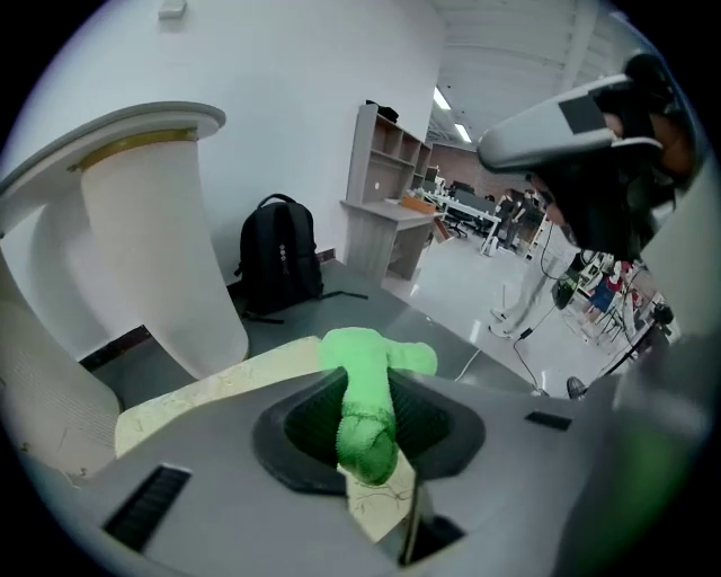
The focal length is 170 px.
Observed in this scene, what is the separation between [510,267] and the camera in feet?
9.37

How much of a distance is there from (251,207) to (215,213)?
160mm

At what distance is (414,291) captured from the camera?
5.274 ft

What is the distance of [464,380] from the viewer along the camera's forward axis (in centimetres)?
61.3

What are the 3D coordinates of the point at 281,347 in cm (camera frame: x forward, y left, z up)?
(21.0, 10.8, -7.9)

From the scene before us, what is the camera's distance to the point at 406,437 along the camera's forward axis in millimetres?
83

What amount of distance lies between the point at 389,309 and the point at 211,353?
804 mm

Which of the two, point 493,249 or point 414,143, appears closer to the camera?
point 414,143

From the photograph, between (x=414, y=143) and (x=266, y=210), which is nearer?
(x=266, y=210)

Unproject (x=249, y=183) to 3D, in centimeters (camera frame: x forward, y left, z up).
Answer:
(57.6, 47.5, 45.1)

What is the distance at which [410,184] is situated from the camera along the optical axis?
127.7 centimetres

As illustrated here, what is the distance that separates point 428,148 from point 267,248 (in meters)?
1.55

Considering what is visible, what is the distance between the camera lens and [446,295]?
1.64 metres

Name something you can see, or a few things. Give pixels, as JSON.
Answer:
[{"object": "cloth", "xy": [366, 411]}, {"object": "seat", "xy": [202, 391]}]

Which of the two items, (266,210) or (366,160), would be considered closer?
(266,210)

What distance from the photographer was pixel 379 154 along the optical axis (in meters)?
0.92

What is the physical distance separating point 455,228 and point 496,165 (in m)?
4.53

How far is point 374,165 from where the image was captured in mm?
1032
